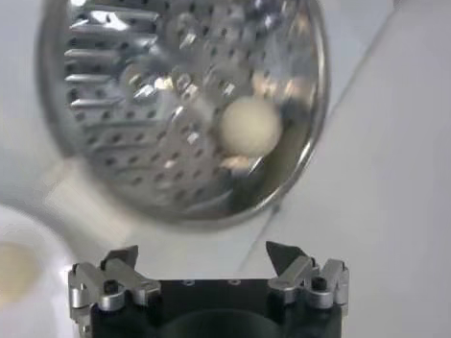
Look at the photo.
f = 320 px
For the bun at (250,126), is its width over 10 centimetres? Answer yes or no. No.
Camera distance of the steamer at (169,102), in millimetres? It's about 343 millimetres away.
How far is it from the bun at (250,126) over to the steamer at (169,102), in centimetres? approx 9.7 centimetres
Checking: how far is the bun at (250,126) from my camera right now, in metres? The bun at (250,126) sits about 0.364 metres away.
